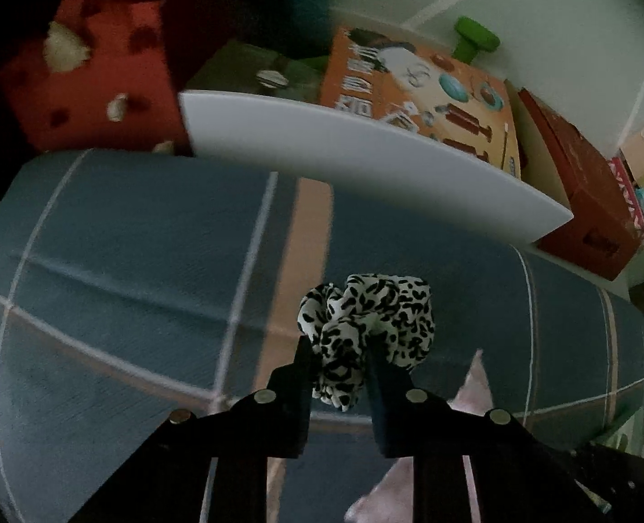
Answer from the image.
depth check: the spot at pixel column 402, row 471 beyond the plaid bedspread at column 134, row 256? no
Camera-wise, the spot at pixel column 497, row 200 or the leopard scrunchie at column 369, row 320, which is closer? the leopard scrunchie at column 369, row 320
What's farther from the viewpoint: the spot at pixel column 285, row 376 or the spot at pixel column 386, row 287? the spot at pixel column 386, row 287
